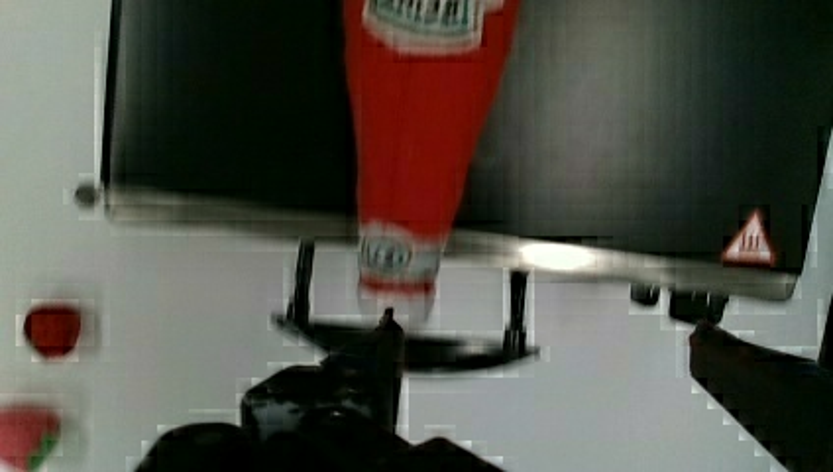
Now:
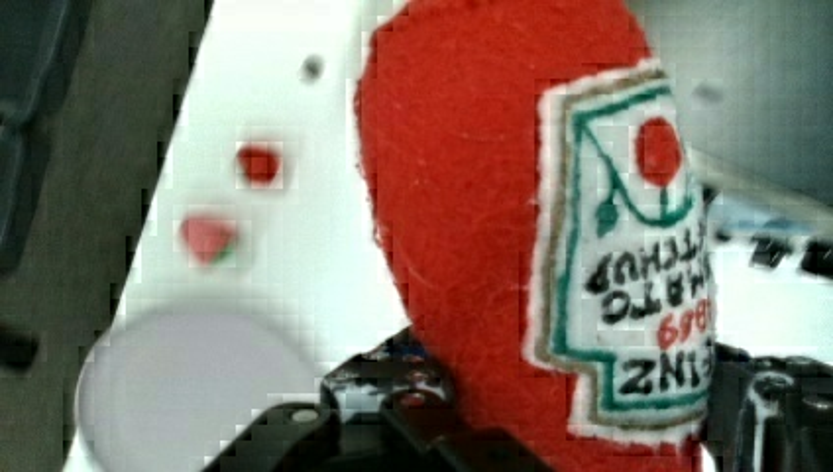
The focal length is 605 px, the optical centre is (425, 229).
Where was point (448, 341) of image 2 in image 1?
moved
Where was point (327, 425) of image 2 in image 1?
on the gripper
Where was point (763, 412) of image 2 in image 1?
moved
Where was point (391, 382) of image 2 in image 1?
on the gripper
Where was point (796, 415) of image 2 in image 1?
on the gripper
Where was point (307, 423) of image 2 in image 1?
on the gripper
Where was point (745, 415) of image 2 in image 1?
on the gripper
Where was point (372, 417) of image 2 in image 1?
on the gripper
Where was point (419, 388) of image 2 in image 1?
on the gripper
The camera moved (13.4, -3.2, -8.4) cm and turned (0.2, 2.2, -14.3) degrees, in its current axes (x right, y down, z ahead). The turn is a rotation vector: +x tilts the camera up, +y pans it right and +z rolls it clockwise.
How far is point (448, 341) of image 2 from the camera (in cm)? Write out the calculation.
Match in image 1: it moved, so can't triangulate
Depth by eye ≈ 12.2 cm
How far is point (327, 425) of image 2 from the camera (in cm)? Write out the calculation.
Match in image 1: it moves with the camera, so can't triangulate
Depth by eye ≈ 10.1 cm
